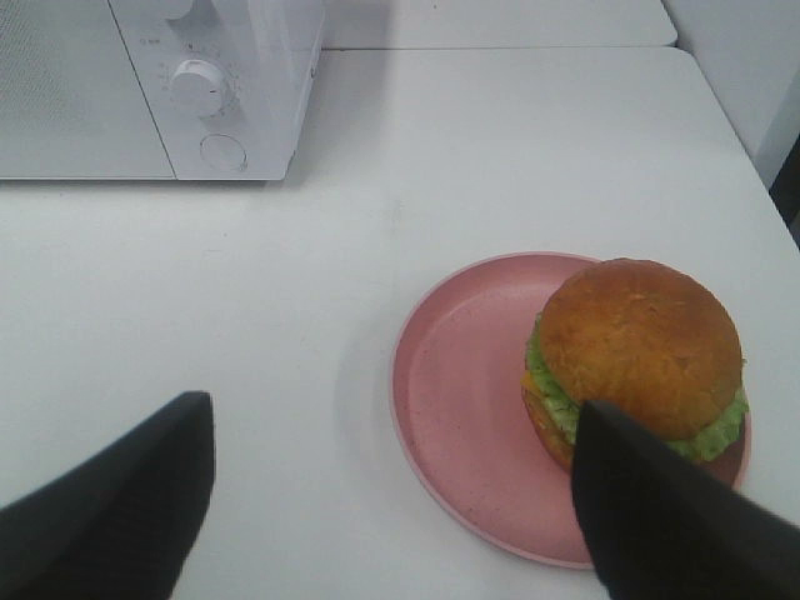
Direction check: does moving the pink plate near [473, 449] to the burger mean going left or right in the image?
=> right
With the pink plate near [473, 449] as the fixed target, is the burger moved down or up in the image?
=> down
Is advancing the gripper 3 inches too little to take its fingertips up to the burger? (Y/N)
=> Y
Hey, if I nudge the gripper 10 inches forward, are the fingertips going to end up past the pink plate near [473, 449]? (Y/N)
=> Y
